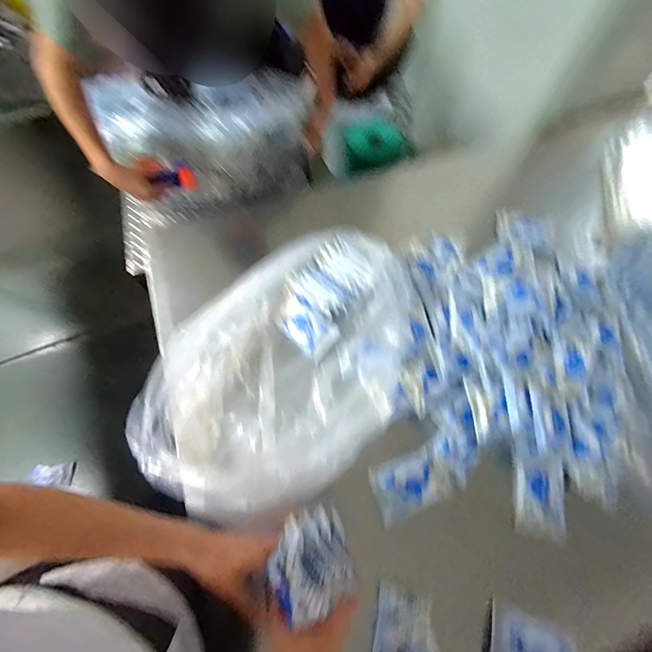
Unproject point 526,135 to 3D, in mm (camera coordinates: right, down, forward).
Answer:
(727, -687, 1193)

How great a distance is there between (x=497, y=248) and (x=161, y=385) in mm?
808

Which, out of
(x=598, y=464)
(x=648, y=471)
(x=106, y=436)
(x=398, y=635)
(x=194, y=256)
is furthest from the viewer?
(x=106, y=436)

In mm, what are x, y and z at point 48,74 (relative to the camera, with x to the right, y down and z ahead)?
(-647, -585, 768)

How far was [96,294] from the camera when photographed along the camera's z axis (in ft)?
5.166

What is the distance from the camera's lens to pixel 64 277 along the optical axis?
152.3cm

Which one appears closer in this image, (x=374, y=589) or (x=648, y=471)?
(x=374, y=589)

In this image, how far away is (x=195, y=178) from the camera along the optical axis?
3.514 ft

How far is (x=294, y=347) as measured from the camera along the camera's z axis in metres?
0.703

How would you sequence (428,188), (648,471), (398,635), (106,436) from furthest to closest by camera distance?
1. (106,436)
2. (428,188)
3. (648,471)
4. (398,635)

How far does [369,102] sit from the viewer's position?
1.717 metres

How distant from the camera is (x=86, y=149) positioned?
2.921 ft

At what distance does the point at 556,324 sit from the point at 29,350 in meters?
2.014

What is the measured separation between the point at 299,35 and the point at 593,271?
1.076 meters

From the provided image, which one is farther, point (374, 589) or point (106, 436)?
point (106, 436)

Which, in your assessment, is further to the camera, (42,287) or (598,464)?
(42,287)

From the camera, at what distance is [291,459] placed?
602 millimetres

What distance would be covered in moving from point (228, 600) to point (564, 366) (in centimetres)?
72.1

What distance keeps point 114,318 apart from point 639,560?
195.0 centimetres

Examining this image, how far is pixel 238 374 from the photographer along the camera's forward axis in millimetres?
697

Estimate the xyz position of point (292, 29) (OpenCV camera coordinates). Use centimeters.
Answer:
(-10.2, -89.3, 99.2)

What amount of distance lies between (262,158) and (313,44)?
0.360 metres

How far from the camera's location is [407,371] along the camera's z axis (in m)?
0.674
